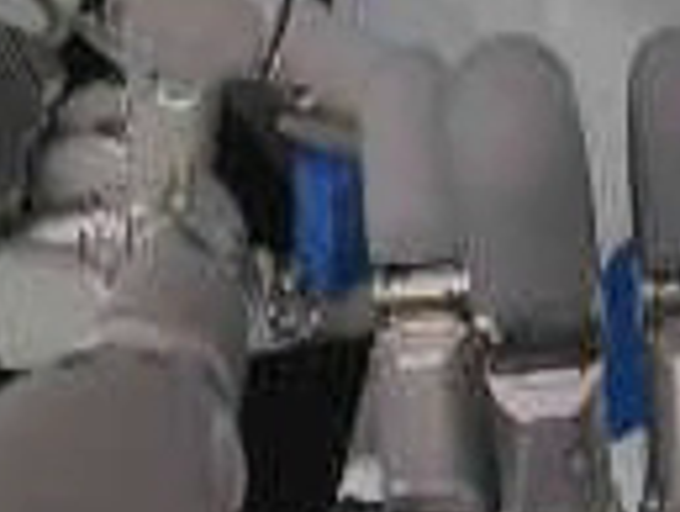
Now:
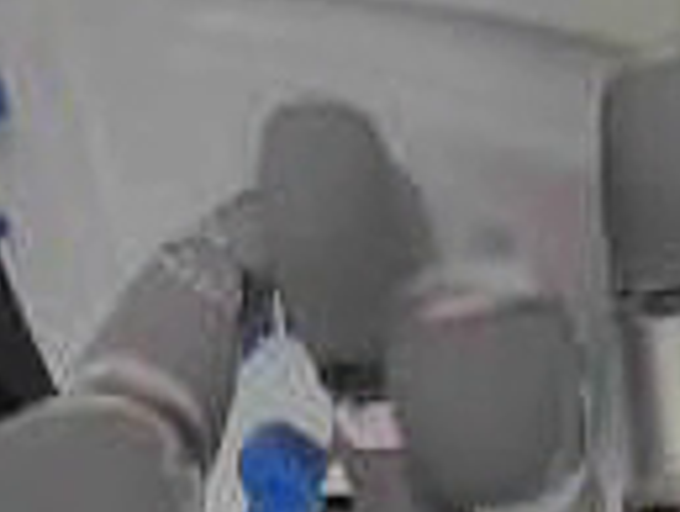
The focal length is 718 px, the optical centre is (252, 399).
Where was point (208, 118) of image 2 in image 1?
out of view
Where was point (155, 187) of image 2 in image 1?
out of view
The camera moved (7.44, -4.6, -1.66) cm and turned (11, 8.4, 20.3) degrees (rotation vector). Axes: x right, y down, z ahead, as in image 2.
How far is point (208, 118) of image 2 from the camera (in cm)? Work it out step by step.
Same point in image 1: out of view, so can't triangulate
Depth ≈ 17.0 cm
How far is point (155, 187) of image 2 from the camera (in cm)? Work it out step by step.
Same point in image 1: out of view, so can't triangulate
Depth ≈ 20.0 cm
